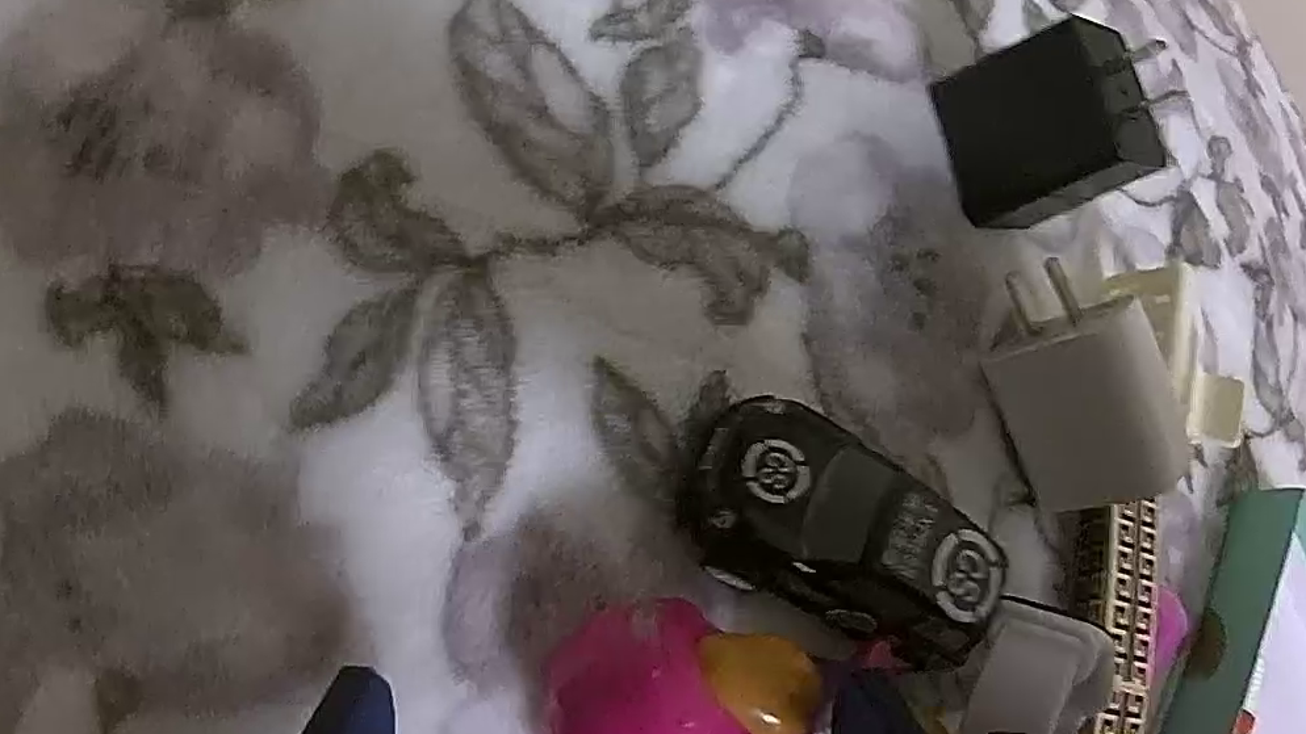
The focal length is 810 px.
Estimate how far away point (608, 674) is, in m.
0.114
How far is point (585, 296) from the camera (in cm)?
14.5
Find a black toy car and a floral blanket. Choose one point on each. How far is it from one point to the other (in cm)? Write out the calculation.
Black toy car: at (840, 537), depth ≈ 13.8 cm
Floral blanket: at (111, 255), depth ≈ 11.4 cm
Offset across the image ≈ 13.4 cm
Depth offset = 13.8 - 11.4 = 2.4 cm
Distance = √(offset across the image² + depth offset²) = √(13.4² + 2.4²) = 13.6 cm
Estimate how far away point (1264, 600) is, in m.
0.195
